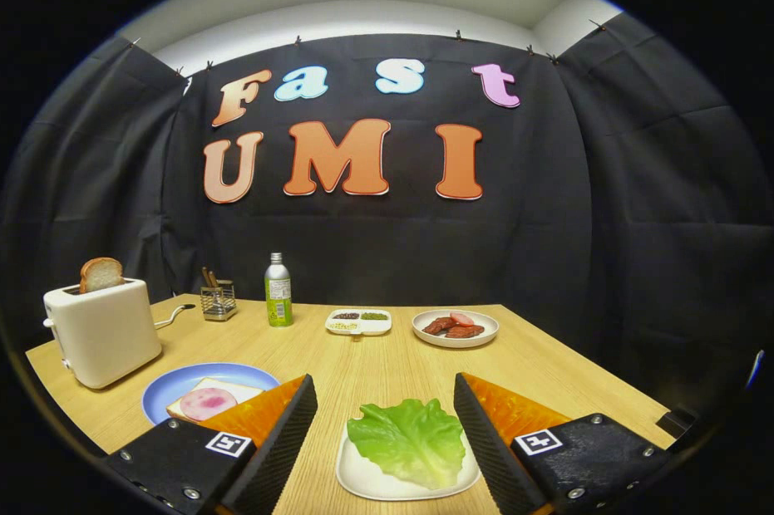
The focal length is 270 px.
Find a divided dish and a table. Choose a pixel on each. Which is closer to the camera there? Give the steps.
Divided dish: pixel (357, 322), depth ≈ 64.3 cm
Table: pixel (380, 357), depth ≈ 49.2 cm
Comparison: 49.2 < 64.3
Answer: table
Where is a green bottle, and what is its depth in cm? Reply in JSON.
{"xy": [277, 291], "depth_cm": 61.1}
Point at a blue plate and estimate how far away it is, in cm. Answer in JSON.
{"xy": [217, 370], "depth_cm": 31.9}
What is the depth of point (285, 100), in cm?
83.0
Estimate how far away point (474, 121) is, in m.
0.795
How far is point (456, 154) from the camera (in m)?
0.822
